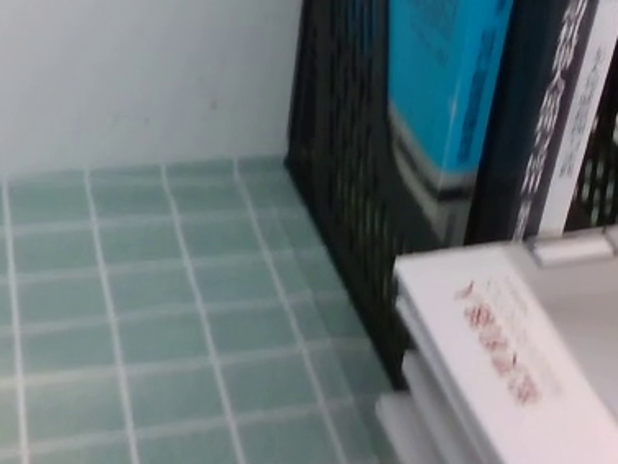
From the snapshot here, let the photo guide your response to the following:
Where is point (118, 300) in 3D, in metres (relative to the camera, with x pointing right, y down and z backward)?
(-0.105, 0.038, -0.556)

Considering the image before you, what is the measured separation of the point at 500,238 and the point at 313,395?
0.13 m

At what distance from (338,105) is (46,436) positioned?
238 millimetres

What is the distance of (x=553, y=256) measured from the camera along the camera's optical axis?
444 mm

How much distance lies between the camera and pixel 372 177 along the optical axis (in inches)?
20.92

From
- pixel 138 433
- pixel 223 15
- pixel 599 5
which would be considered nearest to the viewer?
pixel 599 5

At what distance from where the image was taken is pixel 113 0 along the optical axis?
0.58 meters

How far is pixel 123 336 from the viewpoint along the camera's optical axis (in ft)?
1.75

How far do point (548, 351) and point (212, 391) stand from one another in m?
0.19

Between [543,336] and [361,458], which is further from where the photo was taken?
[361,458]

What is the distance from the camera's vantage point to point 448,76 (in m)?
0.42

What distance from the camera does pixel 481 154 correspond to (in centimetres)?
44.7

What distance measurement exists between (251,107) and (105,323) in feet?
0.61

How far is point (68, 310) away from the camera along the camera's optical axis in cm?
54.6

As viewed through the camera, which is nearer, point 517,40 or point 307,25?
point 517,40

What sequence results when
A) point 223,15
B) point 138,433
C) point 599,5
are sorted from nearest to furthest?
point 599,5
point 138,433
point 223,15

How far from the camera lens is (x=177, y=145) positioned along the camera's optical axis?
2.147ft

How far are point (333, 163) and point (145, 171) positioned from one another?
0.447ft

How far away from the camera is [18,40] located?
57.7 cm

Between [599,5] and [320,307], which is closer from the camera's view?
[599,5]

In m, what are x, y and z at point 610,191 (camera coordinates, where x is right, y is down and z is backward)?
(0.196, -0.027, -0.642)

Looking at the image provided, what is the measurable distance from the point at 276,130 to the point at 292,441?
0.25 meters

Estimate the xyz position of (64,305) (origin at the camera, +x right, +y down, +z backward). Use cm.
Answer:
(-13.3, 4.0, -54.9)
